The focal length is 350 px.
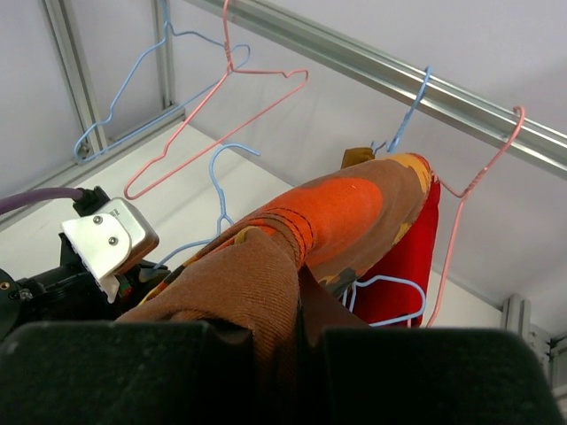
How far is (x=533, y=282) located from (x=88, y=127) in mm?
1047

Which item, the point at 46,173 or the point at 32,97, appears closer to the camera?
the point at 32,97

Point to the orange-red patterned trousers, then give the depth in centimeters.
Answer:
[354, 208], 15.1 centimeters

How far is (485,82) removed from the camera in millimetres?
575

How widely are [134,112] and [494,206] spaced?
0.93 metres

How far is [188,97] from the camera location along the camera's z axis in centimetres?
99.7

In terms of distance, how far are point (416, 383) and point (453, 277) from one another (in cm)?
91.6

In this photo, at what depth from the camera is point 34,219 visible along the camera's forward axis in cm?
73.8

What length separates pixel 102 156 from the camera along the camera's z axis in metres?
0.85

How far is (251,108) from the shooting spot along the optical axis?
2.900 feet

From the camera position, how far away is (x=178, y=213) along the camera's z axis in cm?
81.5

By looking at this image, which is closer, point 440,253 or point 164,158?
point 440,253

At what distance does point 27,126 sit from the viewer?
2.379 feet

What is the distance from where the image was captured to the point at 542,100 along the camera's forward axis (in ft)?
1.80

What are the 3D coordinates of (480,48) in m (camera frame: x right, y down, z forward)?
(0.316, -0.267, 0.551)

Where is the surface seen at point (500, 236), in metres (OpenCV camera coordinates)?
(0.453, 0.049, 0.720)

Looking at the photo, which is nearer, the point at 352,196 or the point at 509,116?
the point at 352,196

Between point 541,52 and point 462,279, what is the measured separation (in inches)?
20.33
